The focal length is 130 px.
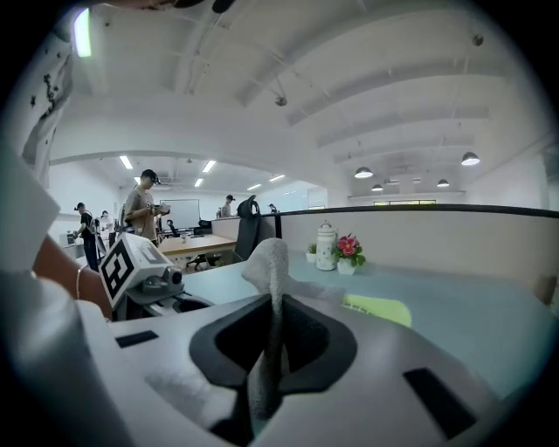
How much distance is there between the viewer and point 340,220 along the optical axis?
0.603m

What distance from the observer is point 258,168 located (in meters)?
2.791

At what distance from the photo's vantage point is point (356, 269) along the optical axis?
46.3 centimetres

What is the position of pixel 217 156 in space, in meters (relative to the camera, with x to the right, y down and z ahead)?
(-1.134, -1.288, 2.085)

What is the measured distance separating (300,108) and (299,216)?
3.293m

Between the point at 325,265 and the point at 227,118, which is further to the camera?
the point at 227,118

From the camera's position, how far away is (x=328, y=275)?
44.5 centimetres

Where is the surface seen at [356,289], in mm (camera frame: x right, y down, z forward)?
(224, 180, 333)

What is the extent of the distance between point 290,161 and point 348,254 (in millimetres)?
3378

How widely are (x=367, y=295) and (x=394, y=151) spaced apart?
17.576ft

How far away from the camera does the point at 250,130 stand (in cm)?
241.7

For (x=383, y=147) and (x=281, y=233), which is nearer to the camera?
(x=281, y=233)

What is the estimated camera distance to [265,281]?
11.3 centimetres

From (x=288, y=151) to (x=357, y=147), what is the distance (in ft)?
8.204

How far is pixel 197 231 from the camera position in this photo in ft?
6.892

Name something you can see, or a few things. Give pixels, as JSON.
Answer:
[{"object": "green fan", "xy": [377, 308]}, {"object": "blue table", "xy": [477, 328]}]

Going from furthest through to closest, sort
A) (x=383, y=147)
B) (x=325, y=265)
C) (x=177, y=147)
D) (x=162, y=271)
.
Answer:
(x=383, y=147) > (x=177, y=147) > (x=325, y=265) > (x=162, y=271)

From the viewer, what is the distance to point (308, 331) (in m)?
0.069
